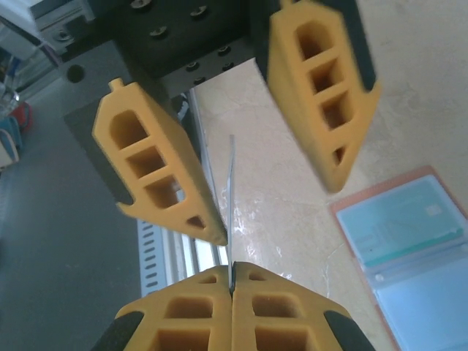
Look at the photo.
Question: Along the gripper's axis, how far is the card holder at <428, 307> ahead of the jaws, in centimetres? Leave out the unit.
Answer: 9.4

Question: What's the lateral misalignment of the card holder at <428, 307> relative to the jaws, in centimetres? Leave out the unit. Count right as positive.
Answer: 16.0

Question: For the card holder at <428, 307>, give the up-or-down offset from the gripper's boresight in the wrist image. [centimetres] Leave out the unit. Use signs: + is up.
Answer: -13.2

